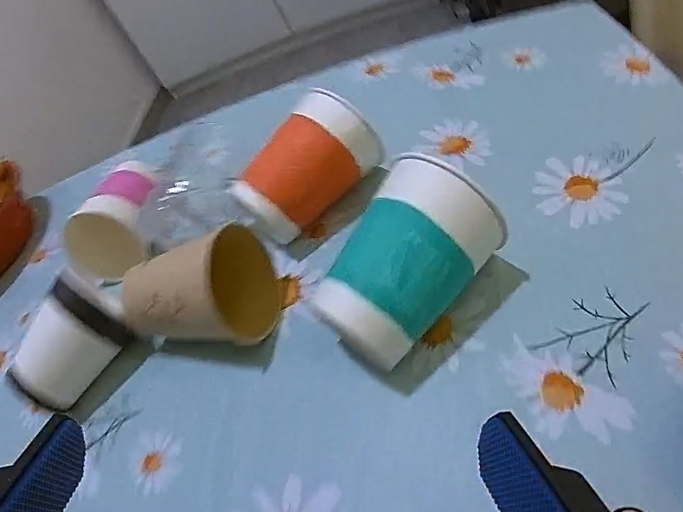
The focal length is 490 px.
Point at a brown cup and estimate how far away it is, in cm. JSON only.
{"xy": [203, 296], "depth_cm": 26.0}
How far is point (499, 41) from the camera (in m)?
0.38
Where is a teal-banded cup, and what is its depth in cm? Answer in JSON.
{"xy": [405, 269], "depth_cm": 21.6}
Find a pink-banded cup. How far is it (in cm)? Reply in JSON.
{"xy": [112, 226], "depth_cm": 35.9}
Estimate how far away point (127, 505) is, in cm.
26.7
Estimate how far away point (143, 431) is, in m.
0.30
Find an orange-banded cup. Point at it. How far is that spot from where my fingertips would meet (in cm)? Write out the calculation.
Where the fingertips would meet: pixel (281, 420), depth: about 12.9 cm
Orange-banded cup: pixel (307, 167), depth: about 30.2 cm
Forward = object depth - fingertip depth = 30.2 - 12.9 = 17.3 cm
Right of the fingertips: about 1.7 cm
Down from the fingertips: about -11.0 cm
Straight-line distance = sqrt(forward^2 + right^2 + down^2) = sqrt(17.3^2 + 1.7^2 + (-11.0)^2) = 20.6 cm
